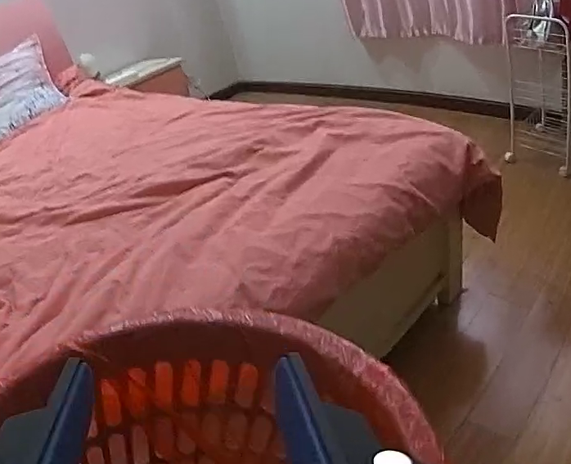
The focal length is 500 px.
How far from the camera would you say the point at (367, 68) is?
It's 242.8 cm away.
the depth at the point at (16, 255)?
Approximately 90.3 cm.
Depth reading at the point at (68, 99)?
191.0 cm, roughly.
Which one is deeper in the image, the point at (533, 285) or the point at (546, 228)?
The farther one is the point at (546, 228).
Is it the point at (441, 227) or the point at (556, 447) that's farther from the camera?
My answer is the point at (441, 227).
